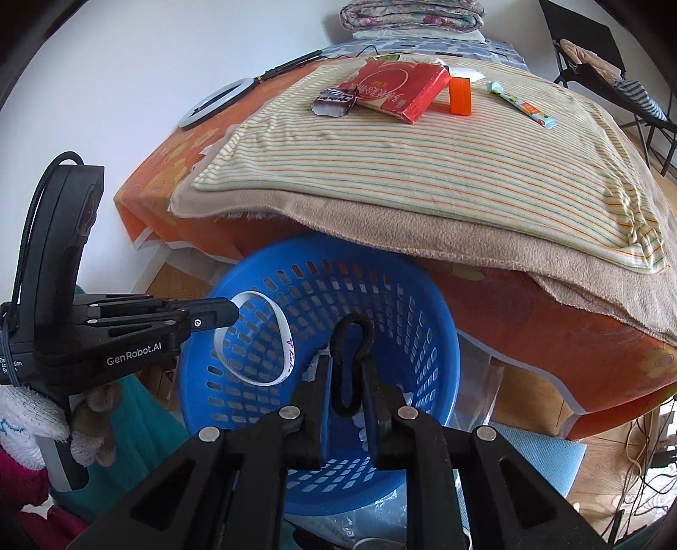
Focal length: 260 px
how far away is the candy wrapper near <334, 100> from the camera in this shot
24.4 centimeters.
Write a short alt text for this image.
Two grippers holding loops over a blue basket
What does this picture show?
It shows two black grippers holding a dark loop and a white band at a blue basket, in front of a cloth-covered surface with a few packages on it.
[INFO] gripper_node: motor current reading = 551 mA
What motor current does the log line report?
The log line reports a motor current of 551 mA.
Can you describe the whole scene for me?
A black gripper holds a dark loop over a blue plastic basket, while a second gripper on the left, held by a gloved hand, has a white band. Behind the basket is a surface covered with orange, beige and striped cloths, with a few colorful packages on top. A black chair with fabric on it stands at the back right.
